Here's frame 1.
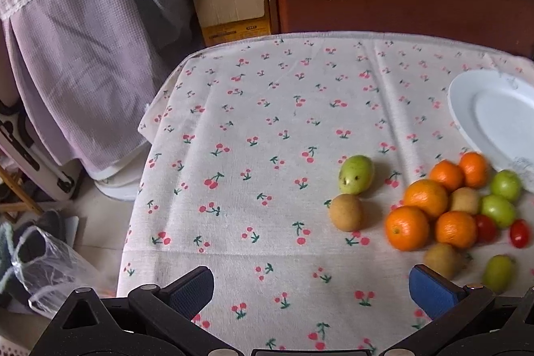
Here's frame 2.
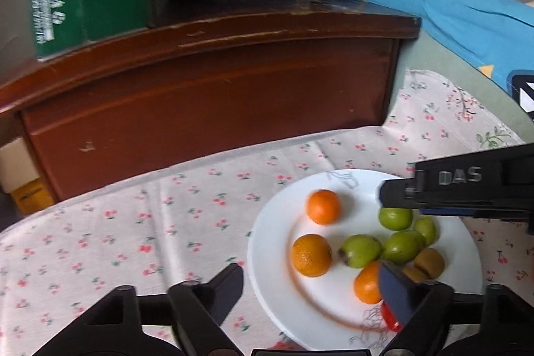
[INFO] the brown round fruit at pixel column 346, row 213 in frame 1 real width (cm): 2.5
